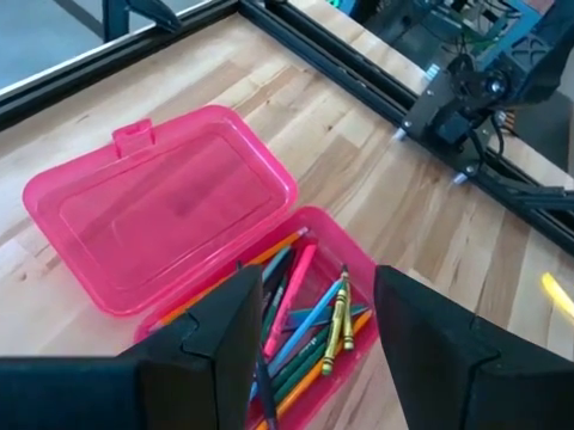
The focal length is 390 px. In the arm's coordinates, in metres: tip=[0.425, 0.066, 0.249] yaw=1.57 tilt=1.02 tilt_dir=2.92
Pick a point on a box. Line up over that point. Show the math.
Box: at (164, 208)
Where the gripper would land: (195, 421)
Offset right in the image ≈ -0.058 m
Offset up in the image ≈ 0.184 m
Image right, in the arm's axes = (cos(yaw), sin(yaw)) = (cos(1.57), sin(1.57)) = (0.001, 1.000)
Image up, in the arm's axes = (-sin(yaw), cos(yaw)) = (-1.000, 0.001)
Move = offset right · image right + offset up · image up = -0.058 · (0.001, 1.000) + 0.184 · (-1.000, 0.001) = (-0.184, -0.058) m
Goal = tip + move = (0.425, 0.066) + (-0.184, -0.058) = (0.241, 0.008) m
Length of the move = √((-0.184)² + (-0.058)²) = 0.193 m
Lined up already (within 0.02 m)? 0.193 ≥ 0.02, so no
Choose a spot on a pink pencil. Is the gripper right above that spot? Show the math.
Pink pencil: at (307, 252)
Where the gripper would land: (195, 421)
Offset right in the image ≈ 0.089 m
Offset up in the image ≈ 0.157 m
Image right, in the arm's axes = (cos(yaw), sin(yaw)) = (cos(1.57), sin(1.57)) = (0.001, 1.000)
Image up, in the arm's axes = (-sin(yaw), cos(yaw)) = (-1.000, 0.001)
Move = offset right · image right + offset up · image up = 0.089 · (0.001, 1.000) + 0.157 · (-1.000, 0.001) = (-0.157, 0.089) m
Goal = tip + move = (0.425, 0.066) + (-0.157, 0.089) = (0.268, 0.155) m
Length of the move = √((-0.157)² + 0.089²) = 0.180 m
Lined up (within 0.02 m)? 0.180 ≥ 0.02, so no
